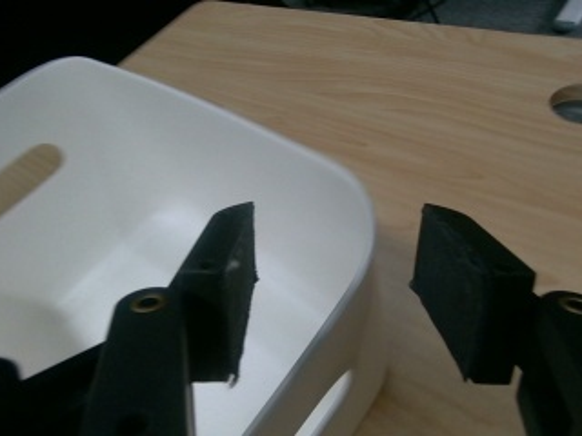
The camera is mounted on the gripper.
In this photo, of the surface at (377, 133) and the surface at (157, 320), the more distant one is the surface at (377, 133).
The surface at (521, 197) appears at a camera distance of 0.274 m.
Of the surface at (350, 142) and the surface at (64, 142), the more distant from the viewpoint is the surface at (350, 142).
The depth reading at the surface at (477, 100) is 0.340 m.
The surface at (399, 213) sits 0.293 m from the camera.
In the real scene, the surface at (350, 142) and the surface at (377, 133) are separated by 0.025 m, point to point.
